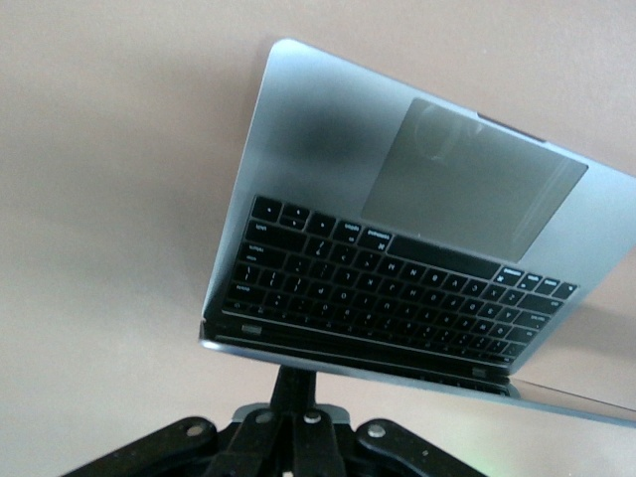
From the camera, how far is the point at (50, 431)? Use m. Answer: It's about 0.366m away.
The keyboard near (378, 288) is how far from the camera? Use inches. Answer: Approximately 11.7in.
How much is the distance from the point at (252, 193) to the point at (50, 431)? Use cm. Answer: That's roughly 32.6cm.
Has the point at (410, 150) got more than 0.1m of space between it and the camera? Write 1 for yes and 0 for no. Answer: 1
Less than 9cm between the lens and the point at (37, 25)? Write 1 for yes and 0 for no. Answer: 0
